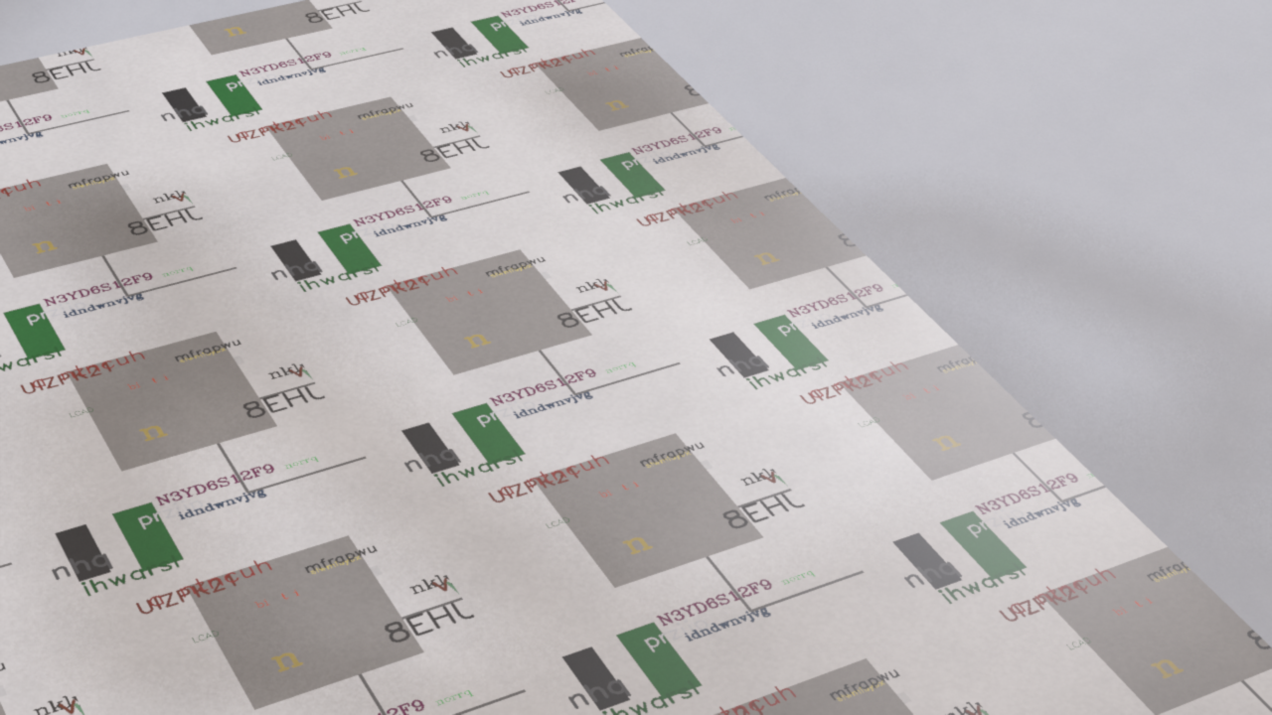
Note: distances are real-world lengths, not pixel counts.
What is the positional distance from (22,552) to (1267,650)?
16.4 centimetres

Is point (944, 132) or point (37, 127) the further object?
point (944, 132)

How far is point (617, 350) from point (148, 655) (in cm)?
8.9

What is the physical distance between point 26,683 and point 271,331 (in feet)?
0.25

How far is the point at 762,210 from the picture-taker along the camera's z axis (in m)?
0.39

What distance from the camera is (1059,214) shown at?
1.340ft

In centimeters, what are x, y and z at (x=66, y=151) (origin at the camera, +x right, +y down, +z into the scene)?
(-9.4, -3.4, 39.2)

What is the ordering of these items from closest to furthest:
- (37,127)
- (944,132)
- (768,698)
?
(768,698), (37,127), (944,132)

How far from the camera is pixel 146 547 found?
317 millimetres

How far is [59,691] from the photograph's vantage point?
0.970 ft

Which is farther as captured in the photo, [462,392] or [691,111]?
[691,111]

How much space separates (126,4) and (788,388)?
172mm

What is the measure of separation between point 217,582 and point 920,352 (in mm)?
112

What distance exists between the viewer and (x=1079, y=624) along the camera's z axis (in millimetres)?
313

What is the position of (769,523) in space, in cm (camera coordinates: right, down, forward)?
(1.8, 2.3, 32.6)

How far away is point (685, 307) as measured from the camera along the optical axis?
36.5 centimetres

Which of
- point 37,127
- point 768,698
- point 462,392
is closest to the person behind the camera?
point 768,698

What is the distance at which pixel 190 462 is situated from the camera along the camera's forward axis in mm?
331

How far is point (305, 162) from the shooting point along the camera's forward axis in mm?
393

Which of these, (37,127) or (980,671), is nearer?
(980,671)

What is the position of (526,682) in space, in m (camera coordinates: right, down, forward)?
(-0.014, 0.041, 0.300)

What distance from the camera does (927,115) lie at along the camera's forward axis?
43.2 cm

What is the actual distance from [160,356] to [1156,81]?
7.83 inches
